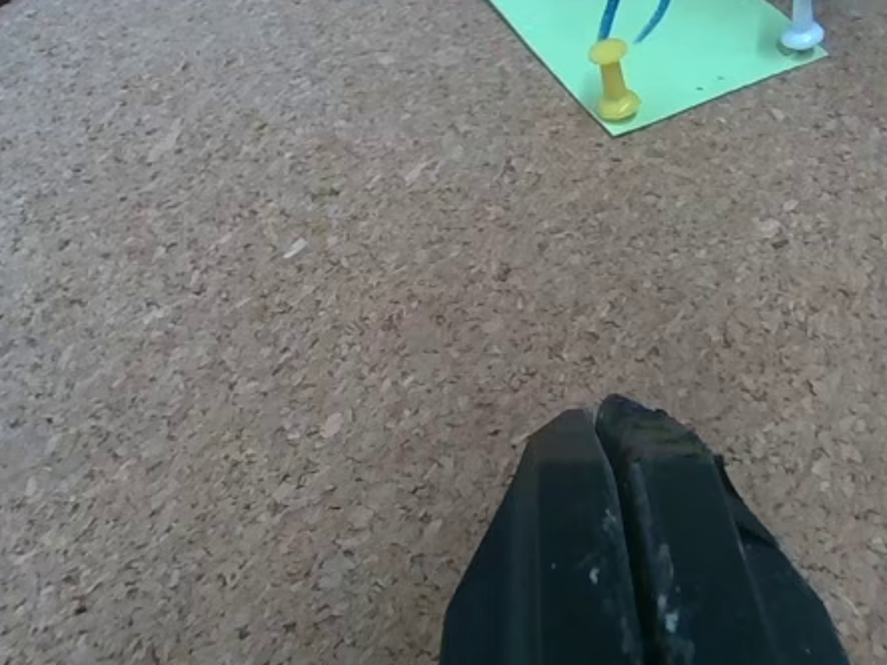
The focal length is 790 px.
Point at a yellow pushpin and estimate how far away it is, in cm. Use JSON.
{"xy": [618, 102], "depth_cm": 14.3}
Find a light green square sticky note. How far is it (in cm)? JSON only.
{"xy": [702, 36], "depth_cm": 16.0}
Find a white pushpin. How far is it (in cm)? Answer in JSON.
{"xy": [804, 32], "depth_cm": 15.2}
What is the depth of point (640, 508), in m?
0.073
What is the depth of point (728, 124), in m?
0.143
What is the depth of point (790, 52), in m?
0.155
